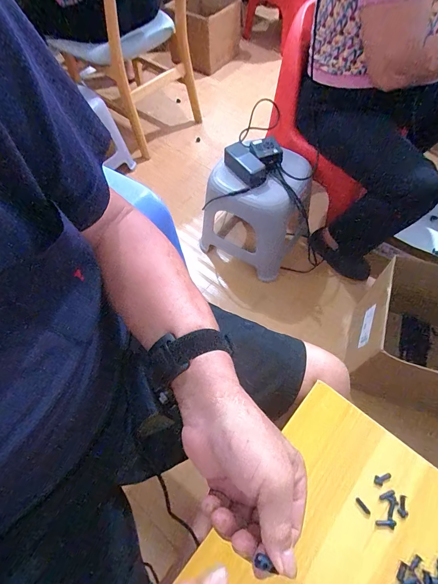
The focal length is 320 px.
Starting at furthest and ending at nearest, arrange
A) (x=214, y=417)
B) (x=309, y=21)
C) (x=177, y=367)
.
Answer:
1. (x=309, y=21)
2. (x=177, y=367)
3. (x=214, y=417)

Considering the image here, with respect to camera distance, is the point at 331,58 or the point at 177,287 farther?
the point at 331,58

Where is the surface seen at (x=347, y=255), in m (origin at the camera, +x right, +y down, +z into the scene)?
(0.442, -0.126, 1.087)

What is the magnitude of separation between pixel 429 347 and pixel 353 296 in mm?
267

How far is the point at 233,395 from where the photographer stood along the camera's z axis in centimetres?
24.0

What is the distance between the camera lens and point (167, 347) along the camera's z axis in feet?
0.862

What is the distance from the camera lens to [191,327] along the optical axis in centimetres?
27.1

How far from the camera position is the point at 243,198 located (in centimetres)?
90.9

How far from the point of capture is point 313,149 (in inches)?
39.54

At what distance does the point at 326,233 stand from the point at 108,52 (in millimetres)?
1052

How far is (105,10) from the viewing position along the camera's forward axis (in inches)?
41.15

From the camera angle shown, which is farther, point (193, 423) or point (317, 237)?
point (317, 237)

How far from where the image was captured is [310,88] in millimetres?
943

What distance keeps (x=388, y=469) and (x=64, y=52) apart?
1607 mm

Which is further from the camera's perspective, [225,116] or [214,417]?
[225,116]

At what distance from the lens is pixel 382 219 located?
992mm

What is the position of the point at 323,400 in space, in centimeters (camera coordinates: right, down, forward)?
(13.2, 13.8, 40.0)

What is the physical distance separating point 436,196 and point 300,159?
1.250ft

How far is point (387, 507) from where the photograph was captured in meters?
0.338

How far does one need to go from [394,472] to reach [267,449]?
23.3 cm

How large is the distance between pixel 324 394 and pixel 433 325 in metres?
0.726

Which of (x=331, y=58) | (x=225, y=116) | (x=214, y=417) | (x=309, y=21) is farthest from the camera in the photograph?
(x=225, y=116)

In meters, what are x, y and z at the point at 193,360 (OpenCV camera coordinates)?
(-0.020, 0.055, 0.254)
